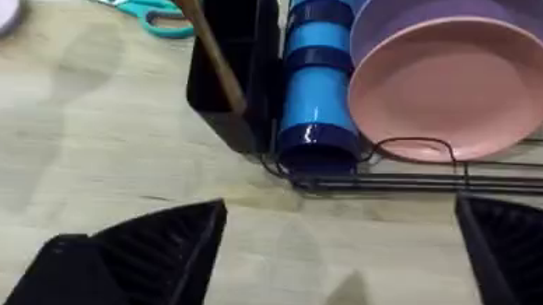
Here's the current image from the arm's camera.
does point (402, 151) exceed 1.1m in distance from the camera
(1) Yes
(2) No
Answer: 2
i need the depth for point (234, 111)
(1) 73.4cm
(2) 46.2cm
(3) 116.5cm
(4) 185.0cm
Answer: 2
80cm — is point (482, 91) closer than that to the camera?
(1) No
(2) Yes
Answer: 2
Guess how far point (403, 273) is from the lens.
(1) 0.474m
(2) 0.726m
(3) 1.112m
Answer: 1
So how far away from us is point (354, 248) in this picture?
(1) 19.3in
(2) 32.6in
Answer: 1
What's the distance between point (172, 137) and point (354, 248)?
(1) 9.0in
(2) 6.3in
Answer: 1
